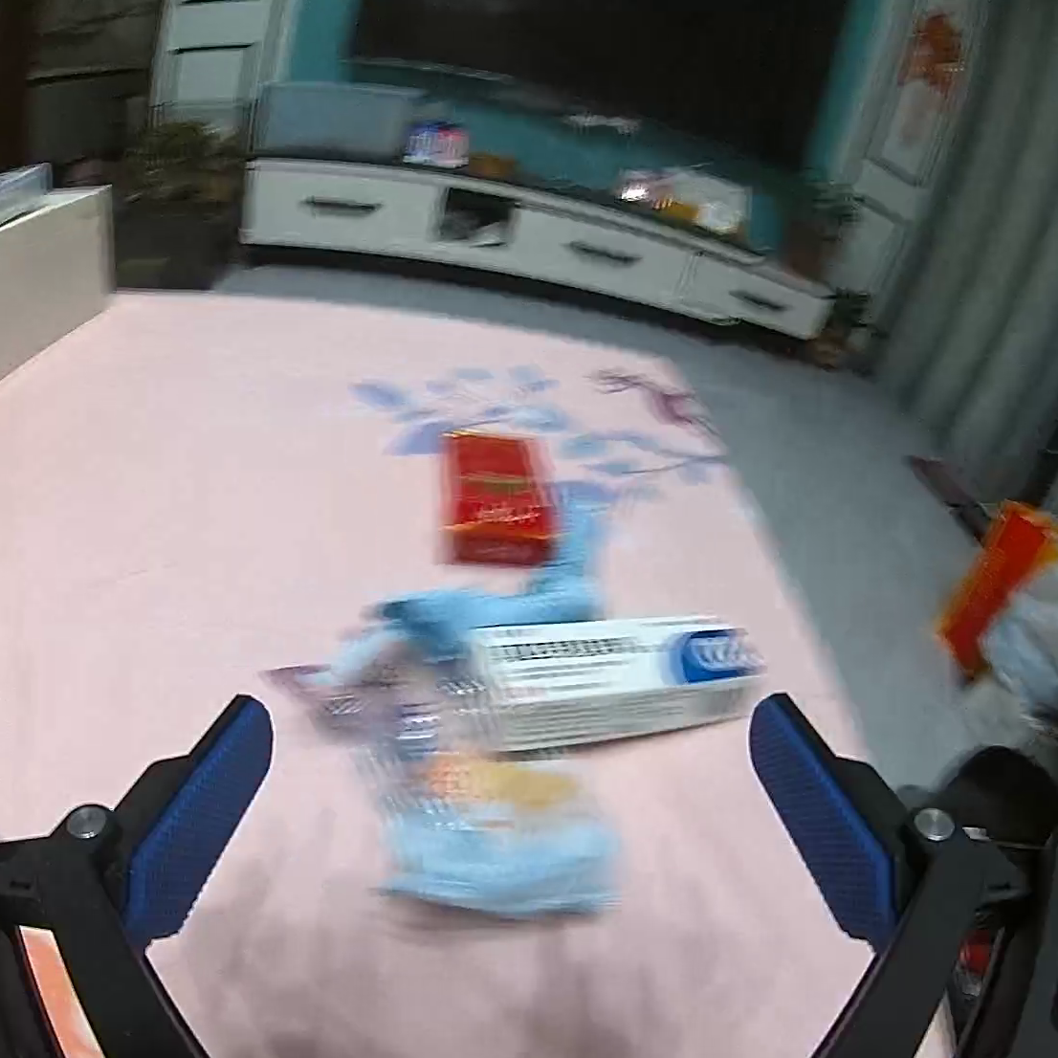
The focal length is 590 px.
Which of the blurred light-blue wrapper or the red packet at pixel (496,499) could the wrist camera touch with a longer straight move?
The red packet.
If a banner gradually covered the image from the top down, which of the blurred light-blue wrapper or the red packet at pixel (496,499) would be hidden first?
The red packet.
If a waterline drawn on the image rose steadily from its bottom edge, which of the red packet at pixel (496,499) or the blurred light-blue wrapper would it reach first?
The blurred light-blue wrapper.
